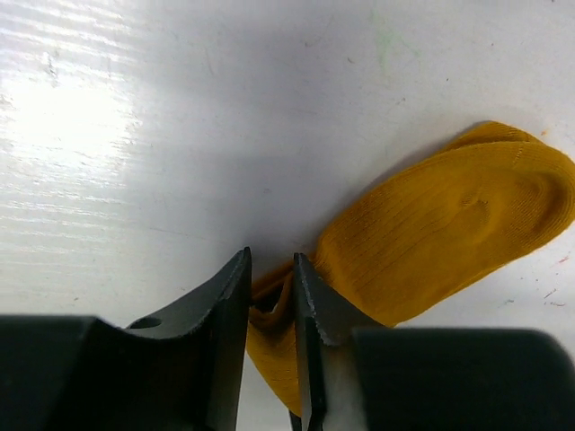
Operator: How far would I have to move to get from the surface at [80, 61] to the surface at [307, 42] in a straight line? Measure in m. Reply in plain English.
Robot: A straight line from the surface at [80, 61] to the surface at [307, 42] would be 0.070 m long.
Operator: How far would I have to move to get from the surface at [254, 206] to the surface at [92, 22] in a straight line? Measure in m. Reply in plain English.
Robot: A straight line from the surface at [254, 206] to the surface at [92, 22] would be 0.079 m long.
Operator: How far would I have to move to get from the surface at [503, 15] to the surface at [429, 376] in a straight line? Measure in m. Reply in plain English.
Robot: A straight line from the surface at [503, 15] to the surface at [429, 376] would be 0.142 m long.
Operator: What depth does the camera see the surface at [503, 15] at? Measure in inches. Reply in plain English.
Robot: From the lens, the surface at [503, 15] is about 4.9 in away.
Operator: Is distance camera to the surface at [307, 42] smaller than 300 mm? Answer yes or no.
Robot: Yes.
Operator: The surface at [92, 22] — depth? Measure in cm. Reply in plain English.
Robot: The z-distance from the camera to the surface at [92, 22] is 9.9 cm.
